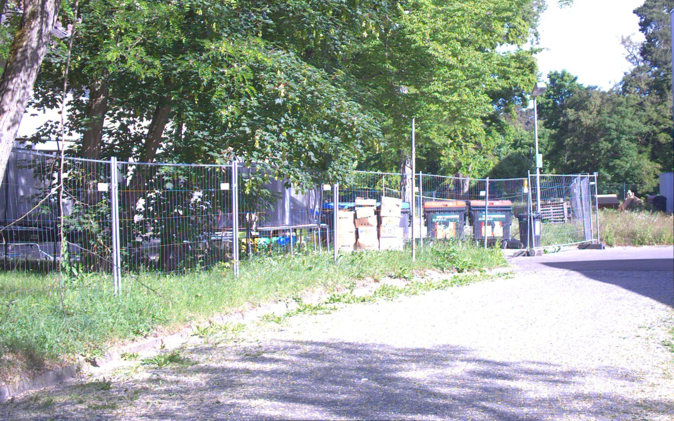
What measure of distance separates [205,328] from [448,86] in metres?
19.5

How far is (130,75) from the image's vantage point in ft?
63.3

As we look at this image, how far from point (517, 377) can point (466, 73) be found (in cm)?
2287

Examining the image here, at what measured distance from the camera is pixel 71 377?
35.1ft

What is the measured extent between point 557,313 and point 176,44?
23.3ft

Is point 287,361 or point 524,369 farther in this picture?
point 287,361

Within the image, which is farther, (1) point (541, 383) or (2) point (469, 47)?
(2) point (469, 47)

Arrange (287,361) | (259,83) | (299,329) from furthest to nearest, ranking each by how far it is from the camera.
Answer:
(259,83)
(299,329)
(287,361)

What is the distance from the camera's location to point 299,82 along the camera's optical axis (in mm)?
18104

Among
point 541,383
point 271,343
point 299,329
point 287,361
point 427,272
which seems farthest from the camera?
point 427,272

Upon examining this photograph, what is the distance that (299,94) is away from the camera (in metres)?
17.9

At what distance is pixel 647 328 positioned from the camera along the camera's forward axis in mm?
14017

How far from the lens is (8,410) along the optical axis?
30.6ft

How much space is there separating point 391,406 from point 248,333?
191 inches

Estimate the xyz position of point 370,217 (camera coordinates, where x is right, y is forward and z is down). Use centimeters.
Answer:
(104, 3521, 33)

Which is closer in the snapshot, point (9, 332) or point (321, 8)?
point (9, 332)

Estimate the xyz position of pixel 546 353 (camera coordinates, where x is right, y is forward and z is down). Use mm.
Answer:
(2066, 11767, 1428)

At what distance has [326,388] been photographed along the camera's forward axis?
9734mm

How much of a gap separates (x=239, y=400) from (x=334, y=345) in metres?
3.42

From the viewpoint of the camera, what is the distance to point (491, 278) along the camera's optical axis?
22703mm

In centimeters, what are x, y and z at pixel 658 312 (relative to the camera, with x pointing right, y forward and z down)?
(424, 1576, 138)

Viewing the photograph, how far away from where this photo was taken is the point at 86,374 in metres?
10.9

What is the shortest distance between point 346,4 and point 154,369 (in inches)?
405
